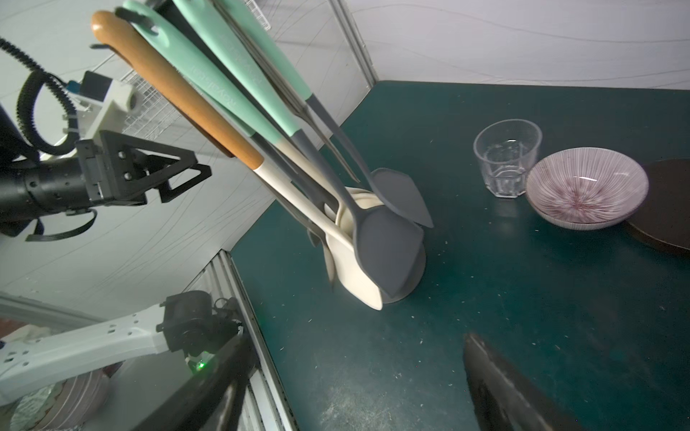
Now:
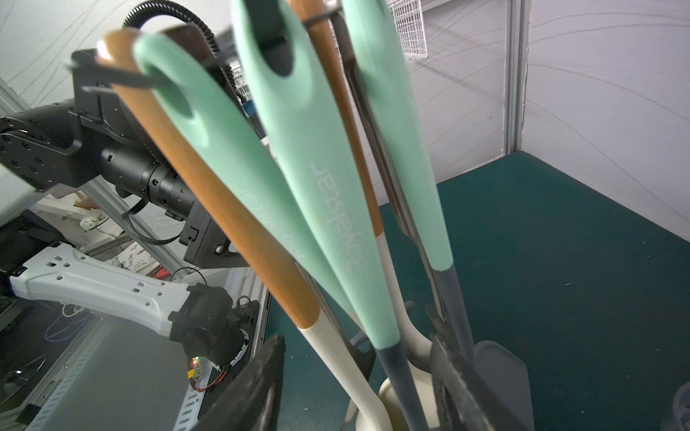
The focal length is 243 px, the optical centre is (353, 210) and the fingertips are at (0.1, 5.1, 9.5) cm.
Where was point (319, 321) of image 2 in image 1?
[264, 163]
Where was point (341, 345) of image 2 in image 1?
[288, 178]
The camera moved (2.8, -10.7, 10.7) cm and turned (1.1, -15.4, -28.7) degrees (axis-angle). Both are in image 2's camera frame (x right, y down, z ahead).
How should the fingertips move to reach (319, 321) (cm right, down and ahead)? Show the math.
In image 1: (264, 163)
Lens distortion: small
Corrected for the turn = (264, 163) rotated by (-1.1, 15.4, 28.7) degrees = (361, 150)
Shift in y = 150 - 321 = -171 px
Pixels from centre = 150 - 210 = -60 px
Depth = (focal length · move down - pixels from centre · move ahead) / shift = (243 · (-10.7) - (-60) · 10.7) / (-171) = (-2600.1 - (-642)) / (-171) = -1958.1 / (-171) = 11.5 cm
Right of the camera ≈ -1.6 cm
Down from the camera ≈ 4.9 cm
Offset = (right, down, depth) - fingertips = (-1.6, 4.9, 11.5) - (0.1, 5.1, 9.5) = (-1.7, -0.2, 2.0) cm
Is that point where the fingertips would close? no
